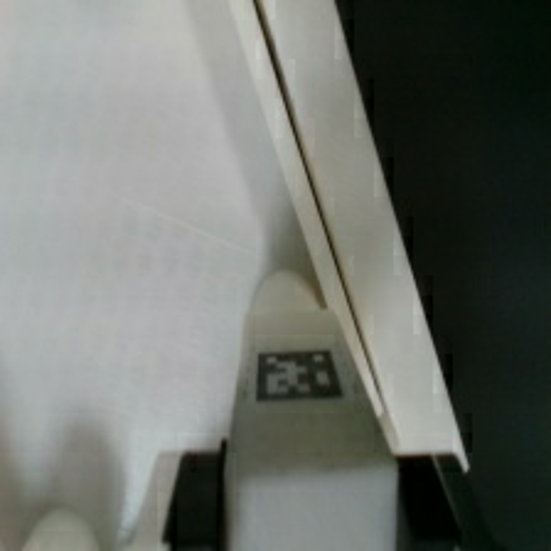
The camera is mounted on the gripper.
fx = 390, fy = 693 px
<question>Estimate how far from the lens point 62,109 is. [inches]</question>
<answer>Around 6.0 inches.</answer>
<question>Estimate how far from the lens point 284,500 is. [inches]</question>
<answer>Around 2.7 inches.</answer>
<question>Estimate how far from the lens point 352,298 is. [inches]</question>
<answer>Around 5.4 inches.</answer>
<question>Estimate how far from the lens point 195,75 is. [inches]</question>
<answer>Around 6.0 inches.</answer>
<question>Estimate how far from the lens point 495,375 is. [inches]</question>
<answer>Around 6.7 inches.</answer>
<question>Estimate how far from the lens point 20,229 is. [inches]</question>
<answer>Around 6.2 inches.</answer>
